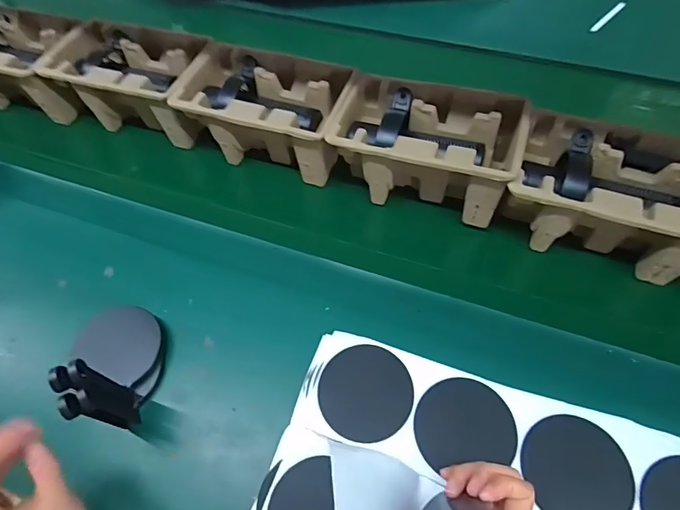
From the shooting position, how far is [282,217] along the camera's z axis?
0.678m

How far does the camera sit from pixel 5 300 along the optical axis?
520mm

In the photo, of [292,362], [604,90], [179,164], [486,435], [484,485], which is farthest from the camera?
[604,90]

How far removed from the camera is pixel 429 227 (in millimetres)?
628

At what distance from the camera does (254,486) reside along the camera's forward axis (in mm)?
400

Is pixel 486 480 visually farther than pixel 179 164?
No

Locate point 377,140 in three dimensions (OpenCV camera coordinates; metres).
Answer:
(0.046, -0.140, 0.518)

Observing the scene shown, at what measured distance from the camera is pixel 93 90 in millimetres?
609

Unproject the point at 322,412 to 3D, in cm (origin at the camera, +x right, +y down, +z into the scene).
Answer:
(-1.7, 15.6, 41.4)

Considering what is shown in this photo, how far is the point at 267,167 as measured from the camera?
0.660 m

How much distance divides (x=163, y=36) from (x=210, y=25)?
17.78 inches

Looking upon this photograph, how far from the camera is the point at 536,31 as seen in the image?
2.784ft

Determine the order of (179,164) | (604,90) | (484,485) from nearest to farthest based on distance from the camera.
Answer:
1. (484,485)
2. (179,164)
3. (604,90)

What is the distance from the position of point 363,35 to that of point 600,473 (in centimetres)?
100.3

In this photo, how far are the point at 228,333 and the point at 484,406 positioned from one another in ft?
0.955

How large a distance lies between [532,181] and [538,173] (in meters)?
0.012

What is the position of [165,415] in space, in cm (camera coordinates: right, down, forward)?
(-18.5, 17.0, 44.4)

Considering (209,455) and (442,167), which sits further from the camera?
(442,167)

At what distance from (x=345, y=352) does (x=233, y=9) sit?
0.908 metres

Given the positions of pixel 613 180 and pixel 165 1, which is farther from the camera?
pixel 165 1

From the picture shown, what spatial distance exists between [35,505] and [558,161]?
2.049ft

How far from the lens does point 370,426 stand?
0.413 metres

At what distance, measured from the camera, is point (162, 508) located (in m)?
0.396
